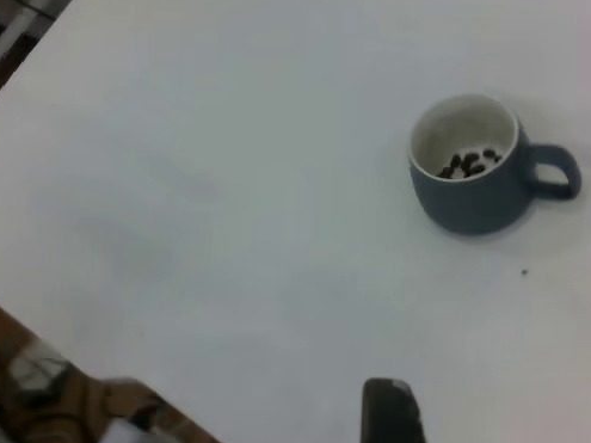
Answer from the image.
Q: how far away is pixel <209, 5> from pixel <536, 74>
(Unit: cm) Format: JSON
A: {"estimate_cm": 38.4}
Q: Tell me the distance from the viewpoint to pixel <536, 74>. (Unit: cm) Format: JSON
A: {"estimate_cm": 63.2}
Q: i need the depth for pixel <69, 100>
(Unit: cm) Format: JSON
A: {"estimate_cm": 85.5}
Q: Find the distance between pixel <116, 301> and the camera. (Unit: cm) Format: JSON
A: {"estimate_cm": 69.2}
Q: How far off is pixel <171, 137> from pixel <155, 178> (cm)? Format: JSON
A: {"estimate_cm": 4.9}
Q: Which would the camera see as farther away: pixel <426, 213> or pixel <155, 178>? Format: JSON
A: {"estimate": "pixel <155, 178>"}
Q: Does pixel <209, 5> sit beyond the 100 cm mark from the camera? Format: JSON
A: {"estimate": false}
